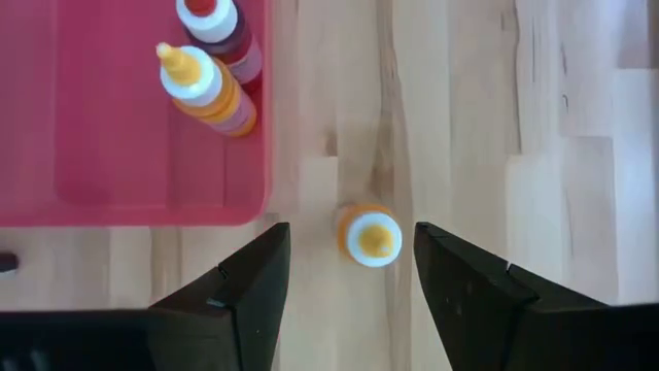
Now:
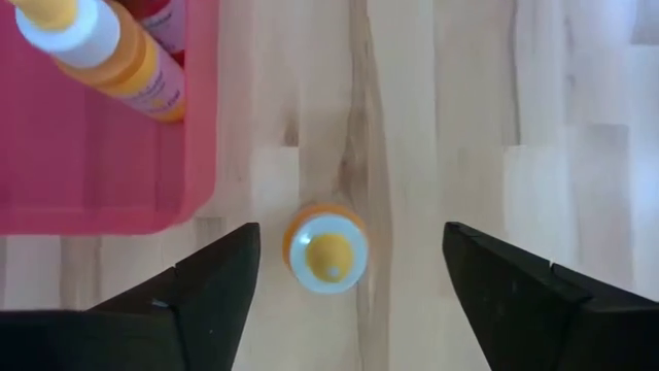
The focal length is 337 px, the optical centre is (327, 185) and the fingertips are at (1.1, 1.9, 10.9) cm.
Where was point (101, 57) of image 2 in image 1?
[209, 100]
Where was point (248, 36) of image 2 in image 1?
[296, 66]
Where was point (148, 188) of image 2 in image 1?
[218, 189]
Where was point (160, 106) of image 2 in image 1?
[233, 127]
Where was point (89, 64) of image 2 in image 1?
[200, 105]
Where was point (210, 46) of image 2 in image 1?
[269, 78]
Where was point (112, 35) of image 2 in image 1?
[218, 85]
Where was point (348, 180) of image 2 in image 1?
[378, 184]
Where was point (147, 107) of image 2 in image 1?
[225, 128]
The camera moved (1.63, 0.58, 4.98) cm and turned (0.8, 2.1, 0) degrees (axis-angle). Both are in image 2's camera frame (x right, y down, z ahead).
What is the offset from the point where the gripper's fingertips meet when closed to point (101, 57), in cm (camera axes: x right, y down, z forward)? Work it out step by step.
Match in image 1: (209, 100)
Lens distortion: small
Corrected for the turn = (209, 100) rotated by (-0.8, -2.1, 0) degrees = (195, 104)
Disparity in x = 195 - 101 = 94 px
Pixels from centre = 195 - 327 = -132 px
Depth = (focal length * move right - pixels from centre * move ahead) / disparity = (337 * 1.63 - (-132) * 4.98) / 94 = (549.31 - (-657.36)) / 94 = 1206.67 / 94 = 12.8 cm
Right of the camera ~ -8.7 cm
Down from the camera ~ -5.0 cm
Offset = (right, down, depth) - fingertips = (-8.7, -5.0, 12.8) - (1.1, 1.9, 10.9) = (-9.8, -6.9, 1.9) cm
Between the fingers? no
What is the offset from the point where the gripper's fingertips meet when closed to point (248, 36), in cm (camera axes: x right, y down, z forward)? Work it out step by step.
Match in image 1: (296, 66)
Lens distortion: small
Corrected for the turn = (296, 66) rotated by (-0.8, -2.1, 0) degrees = (284, 71)
Disparity in x = 284 - 248 = 36 px
Pixels from centre = 284 - 327 = -43 px
Depth = (focal length * move right - pixels from centre * move ahead) / disparity = (337 * 1.63 - (-43) * 4.98) / 36 = (549.31 - (-214.14)) / 36 = 763.45 / 36 = 21.2 cm
Right of the camera = (x - centre x) * depth / focal length = (248 - 327) * 21.2 / 337 = -5.0 cm
Down from the camera = (y - centre y) * depth / focal length = (36 - 185) * 21.2 / 337 = -9.4 cm
Offset = (right, down, depth) - fingertips = (-5.0, -9.4, 21.2) - (1.1, 1.9, 10.9) = (-6.1, -11.3, 10.3) cm
Between the fingers? no
